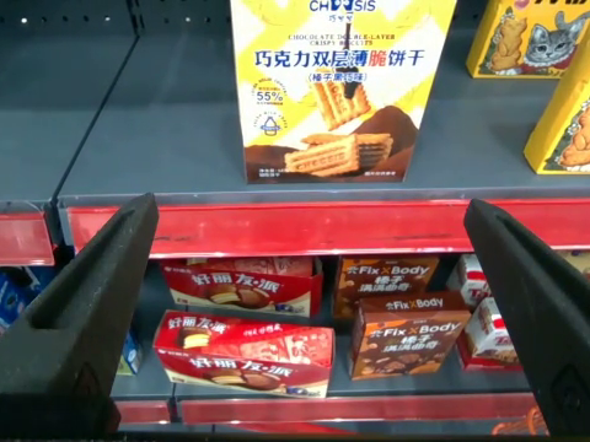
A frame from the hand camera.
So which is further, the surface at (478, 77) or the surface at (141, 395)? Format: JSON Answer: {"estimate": "surface at (141, 395)"}
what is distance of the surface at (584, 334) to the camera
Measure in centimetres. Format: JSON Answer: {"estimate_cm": 7.5}
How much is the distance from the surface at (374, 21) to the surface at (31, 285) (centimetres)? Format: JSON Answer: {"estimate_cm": 61.8}
